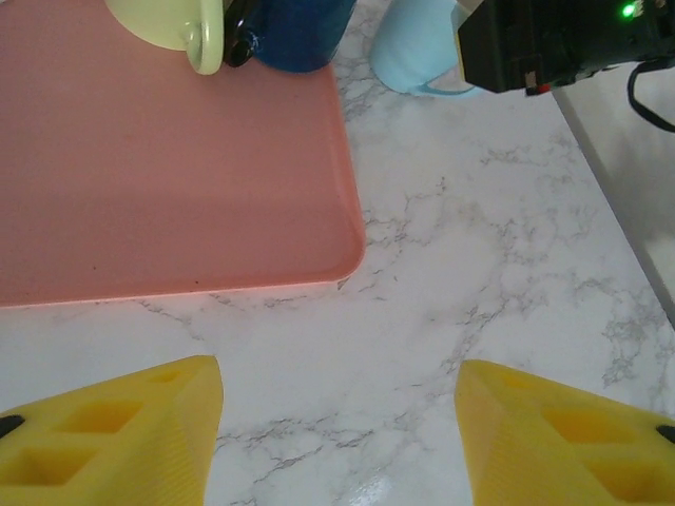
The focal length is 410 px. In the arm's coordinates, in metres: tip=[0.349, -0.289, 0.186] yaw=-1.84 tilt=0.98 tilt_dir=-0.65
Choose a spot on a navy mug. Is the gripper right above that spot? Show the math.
Navy mug: at (293, 36)
Spot straight below the gripper: (196, 393)
Error right in the image ≈ 0.027 m
Error up in the image ≈ 0.240 m
Image right, in the arm's axes = (cos(yaw), sin(yaw)) = (cos(-1.84), sin(-1.84)) = (-0.266, -0.964)
Image up, in the arm's axes = (-sin(yaw), cos(yaw)) = (0.964, -0.266)
Move = error right × image right + error up × image up = 0.027 × (-0.266, -0.964) + 0.240 × (0.964, -0.266) = (0.224, -0.090) m
New position = tip + move = (0.349, -0.289) + (0.224, -0.090) = (0.573, -0.379) m
Distance to move = √(0.224² + (-0.090)²) = 0.241 m
Lined up (within 0.02 m)? 0.241 ≥ 0.02, so no
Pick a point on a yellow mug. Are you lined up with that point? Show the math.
Yellow mug: at (181, 25)
Spot straight below the gripper: (196, 393)
Error right in the image ≈ -0.045 m
Error up in the image ≈ 0.228 m
Image right, in the arm's axes = (cos(yaw), sin(yaw)) = (cos(-1.84), sin(-1.84)) = (-0.266, -0.964)
Image up, in the arm's axes = (-sin(yaw), cos(yaw)) = (0.964, -0.266)
Move = error right × image right + error up × image up = -0.045 × (-0.266, -0.964) + 0.228 × (0.964, -0.266) = (0.232, -0.017) m
New position = tip + move = (0.349, -0.289) + (0.232, -0.017) = (0.581, -0.306) m
Distance to move = √(0.232² + (-0.017)²) = 0.233 m
Lined up (within 0.02 m)? 0.233 ≥ 0.02, so no
